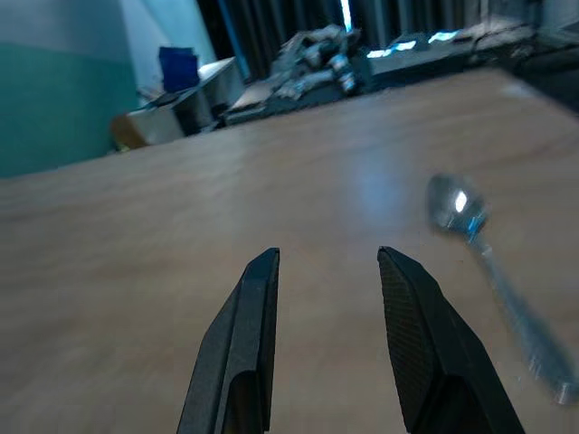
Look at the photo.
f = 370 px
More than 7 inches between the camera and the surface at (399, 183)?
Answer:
yes
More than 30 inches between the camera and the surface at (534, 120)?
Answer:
no
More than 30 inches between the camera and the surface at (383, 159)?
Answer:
no
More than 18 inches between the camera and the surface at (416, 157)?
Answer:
no
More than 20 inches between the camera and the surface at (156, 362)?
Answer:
no
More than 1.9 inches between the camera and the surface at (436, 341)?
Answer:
yes
